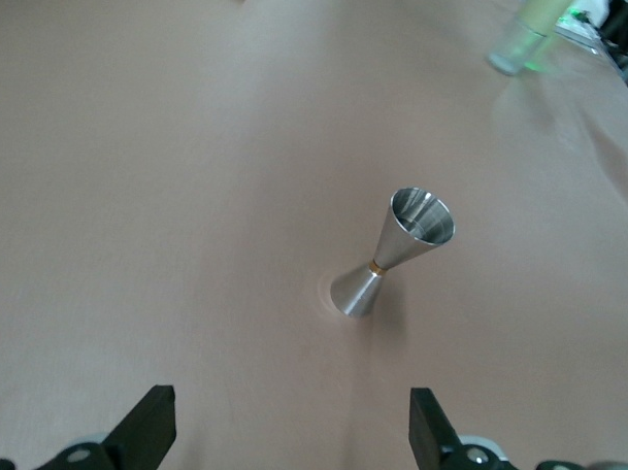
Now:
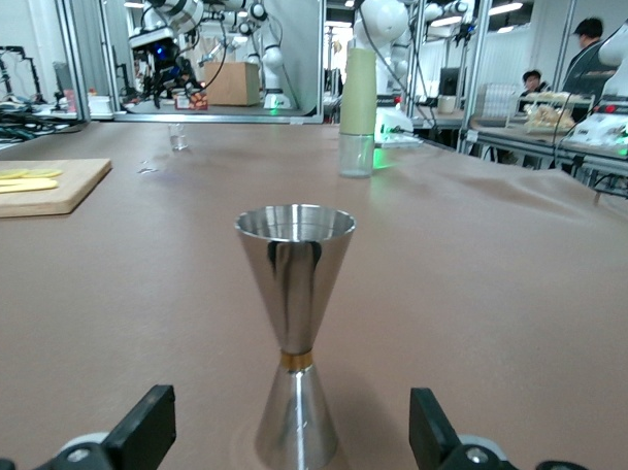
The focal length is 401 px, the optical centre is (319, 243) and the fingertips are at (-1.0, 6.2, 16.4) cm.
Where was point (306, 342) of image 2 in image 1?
[387, 266]
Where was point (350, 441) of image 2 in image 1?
[379, 310]
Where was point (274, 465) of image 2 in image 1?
[336, 300]
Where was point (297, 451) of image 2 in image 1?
[350, 305]
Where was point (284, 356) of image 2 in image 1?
[373, 261]
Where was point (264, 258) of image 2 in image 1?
[391, 221]
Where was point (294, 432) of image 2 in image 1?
[354, 296]
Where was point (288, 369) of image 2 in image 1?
[371, 269]
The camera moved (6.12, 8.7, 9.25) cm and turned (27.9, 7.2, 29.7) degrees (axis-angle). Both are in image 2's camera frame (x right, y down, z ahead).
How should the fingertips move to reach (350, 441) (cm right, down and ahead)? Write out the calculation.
In image 1: (379, 310)
Lens distortion: small
With the camera's turn undone = (379, 310) rotated by (-27.9, -7.2, -29.7) degrees = (423, 498)
Parallax in x = 423 - 350 = 73 px
Pixels from centre = 423 - 319 = 104 px
Depth = (focal length · move right - pixels from centre · move ahead) / parallax = (401 · 6.12 - 104 · 9.25) / 73 = (2454.12 - 962) / 73 = 1492.12 / 73 = 20.4 cm
Right of the camera = (x - centre x) · depth / focal length = (350 - 319) · 20.4 / 401 = 1.6 cm
Down from the camera = (y - centre y) · depth / focal length = (441 - 243) · 20.4 / 401 = 10.1 cm
From the fingertips = (right, down, depth) - fingertips = (1.6, 10.1, 20.4) - (-1.0, 6.2, 16.4) = (2.6, 3.9, 4.0) cm
Would closing now pinch that exact spot? no
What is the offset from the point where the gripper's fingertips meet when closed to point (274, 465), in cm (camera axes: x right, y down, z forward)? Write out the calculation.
In image 1: (336, 300)
Lens distortion: small
With the camera's turn undone = (336, 300) rotated by (-27.9, -7.2, -29.7) degrees = (374, 516)
Parallax in x = 374 - 274 = 100 px
Pixels from centre = 374 - 319 = 55 px
Depth = (focal length · move right - pixels from centre · move ahead) / parallax = (401 · 6.12 - 55 · 9.25) / 100 = (2454.12 - 508.75) / 100 = 1945.37 / 100 = 19.5 cm
Right of the camera ≈ -2.2 cm
Down from the camera ≈ 11.0 cm
From the fingertips = (right, down, depth) - fingertips = (-2.2, 11.0, 19.5) - (-1.0, 6.2, 16.4) = (-1.2, 4.8, 3.1) cm
Would closing now pinch that exact spot? no
